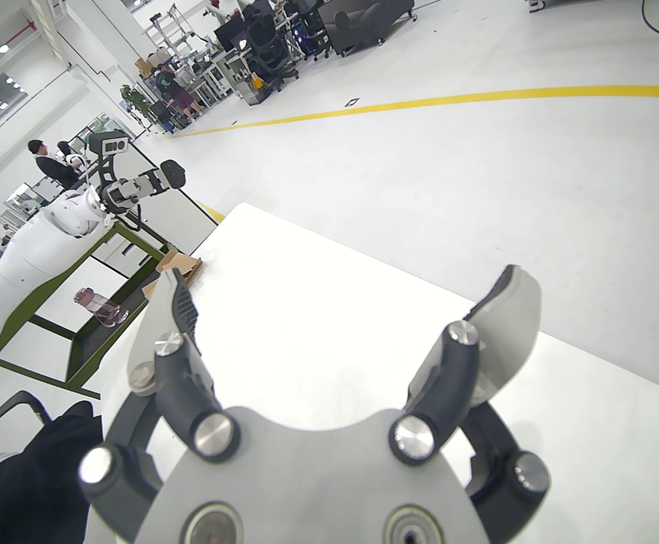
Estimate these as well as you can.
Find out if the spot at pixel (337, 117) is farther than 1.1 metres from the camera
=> Yes.
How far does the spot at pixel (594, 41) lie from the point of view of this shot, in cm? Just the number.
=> 131.5
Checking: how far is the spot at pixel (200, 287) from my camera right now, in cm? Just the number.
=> 64.5
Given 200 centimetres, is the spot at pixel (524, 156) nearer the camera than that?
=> Yes.
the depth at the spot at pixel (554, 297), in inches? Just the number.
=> 32.2
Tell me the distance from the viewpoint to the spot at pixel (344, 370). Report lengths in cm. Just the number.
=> 36.1
